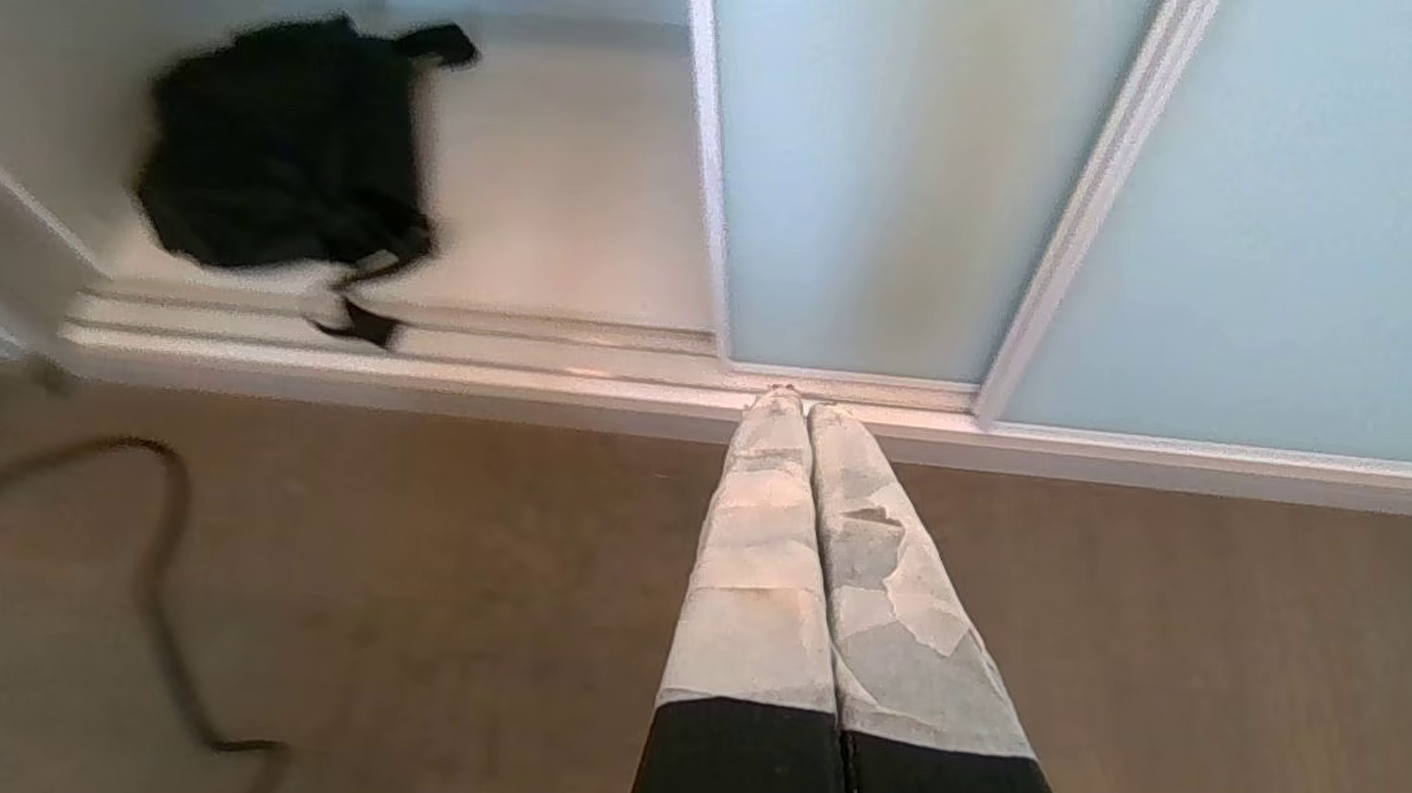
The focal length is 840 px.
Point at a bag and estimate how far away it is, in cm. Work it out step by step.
Position in the image: (279, 143)
Edge pixels: (152, 127), (426, 187)
Size in pixels = √((426 - 152)² + (187 - 127)²) = 280 px
True size ≈ 32.3 cm
Distance = focal length × true size / size in pixels = 840 × 32.3 / 280 = 96.9 cm
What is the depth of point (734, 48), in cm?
57.2
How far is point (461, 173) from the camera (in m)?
1.057
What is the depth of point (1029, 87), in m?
0.570
